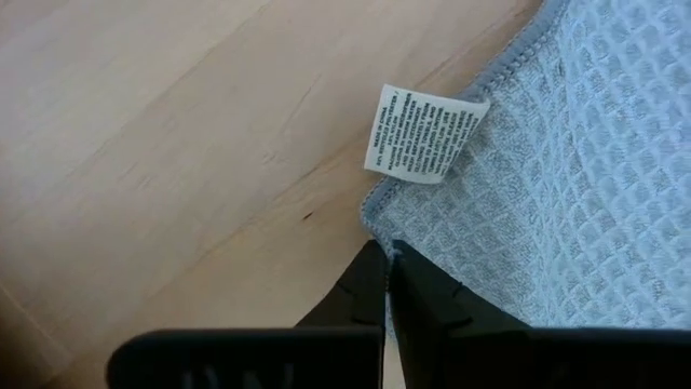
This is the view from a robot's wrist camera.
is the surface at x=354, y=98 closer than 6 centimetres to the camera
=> no
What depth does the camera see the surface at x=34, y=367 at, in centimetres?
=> The camera is 11.6 centimetres from the surface at x=34, y=367.
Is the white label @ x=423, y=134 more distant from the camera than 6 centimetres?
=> yes
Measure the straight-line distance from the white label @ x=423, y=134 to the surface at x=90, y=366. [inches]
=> They're about 5.2 inches apart.
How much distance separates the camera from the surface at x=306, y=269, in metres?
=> I'd say 0.116 metres.
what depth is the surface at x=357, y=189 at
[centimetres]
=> Roughly 11.1 centimetres from the viewpoint.
